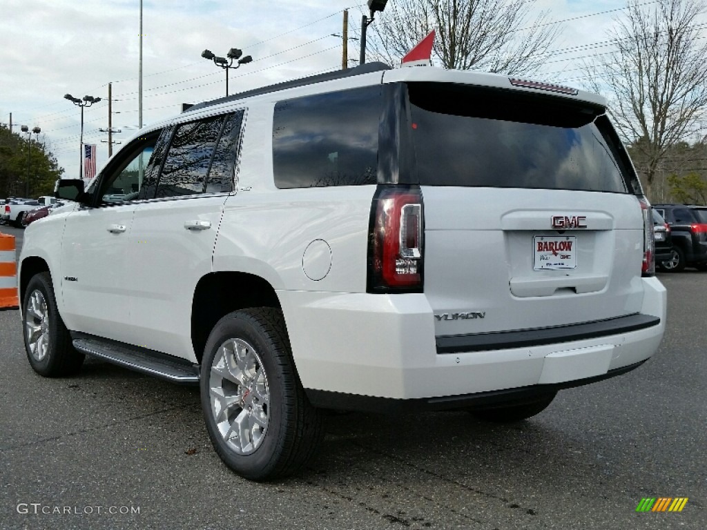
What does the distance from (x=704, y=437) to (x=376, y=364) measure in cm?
257

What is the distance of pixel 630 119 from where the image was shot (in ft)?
123

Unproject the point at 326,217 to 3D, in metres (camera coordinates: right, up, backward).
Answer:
(-0.12, 0.21, -3.37)

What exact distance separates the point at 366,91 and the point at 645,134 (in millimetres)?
37596

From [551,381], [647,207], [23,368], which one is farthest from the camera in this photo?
[23,368]

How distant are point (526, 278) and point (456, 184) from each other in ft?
1.74

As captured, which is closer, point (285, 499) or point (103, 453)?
point (285, 499)

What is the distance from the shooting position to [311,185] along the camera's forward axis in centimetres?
360

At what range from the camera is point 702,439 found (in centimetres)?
461

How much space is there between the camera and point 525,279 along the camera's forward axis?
11.3 feet

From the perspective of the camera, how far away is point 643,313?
405cm

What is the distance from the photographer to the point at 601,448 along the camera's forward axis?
4.41 meters

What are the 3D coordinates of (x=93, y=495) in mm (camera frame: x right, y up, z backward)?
(-1192, -1056, -3559)

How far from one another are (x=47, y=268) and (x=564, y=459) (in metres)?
4.20

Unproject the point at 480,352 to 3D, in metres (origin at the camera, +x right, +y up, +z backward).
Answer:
(0.53, -0.37, -3.22)

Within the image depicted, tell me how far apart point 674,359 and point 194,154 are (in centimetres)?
494

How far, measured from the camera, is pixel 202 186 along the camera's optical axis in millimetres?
4312

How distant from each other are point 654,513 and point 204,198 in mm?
2705

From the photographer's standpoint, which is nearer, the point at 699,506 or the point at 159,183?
the point at 699,506

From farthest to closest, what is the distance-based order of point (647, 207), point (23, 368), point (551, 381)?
1. point (23, 368)
2. point (647, 207)
3. point (551, 381)

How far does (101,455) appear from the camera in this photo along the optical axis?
4.12 m

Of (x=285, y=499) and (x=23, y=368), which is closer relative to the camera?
(x=285, y=499)

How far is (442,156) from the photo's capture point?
3385mm
